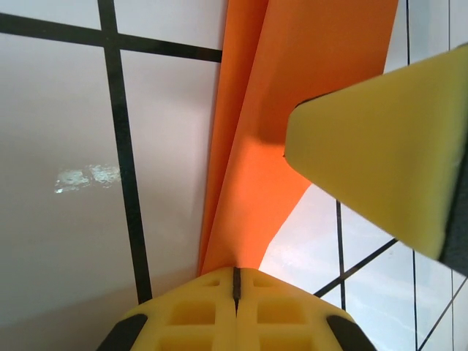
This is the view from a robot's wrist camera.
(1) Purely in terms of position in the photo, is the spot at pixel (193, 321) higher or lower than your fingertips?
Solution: lower
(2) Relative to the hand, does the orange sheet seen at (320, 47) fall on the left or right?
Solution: right
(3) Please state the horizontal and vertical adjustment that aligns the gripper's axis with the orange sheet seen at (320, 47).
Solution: right: 1.0 inches, then up: 2.7 inches
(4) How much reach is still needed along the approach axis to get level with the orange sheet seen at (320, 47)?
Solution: 1.0 inches
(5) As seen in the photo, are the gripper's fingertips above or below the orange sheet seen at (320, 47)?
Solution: below
